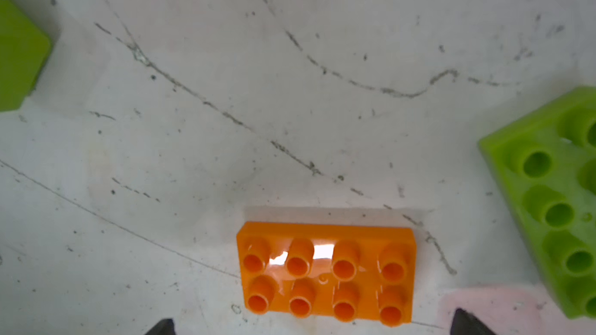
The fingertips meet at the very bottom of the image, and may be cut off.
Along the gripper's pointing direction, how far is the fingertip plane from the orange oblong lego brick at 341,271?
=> 0.5 in.
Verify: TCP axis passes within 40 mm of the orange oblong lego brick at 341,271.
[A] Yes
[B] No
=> A
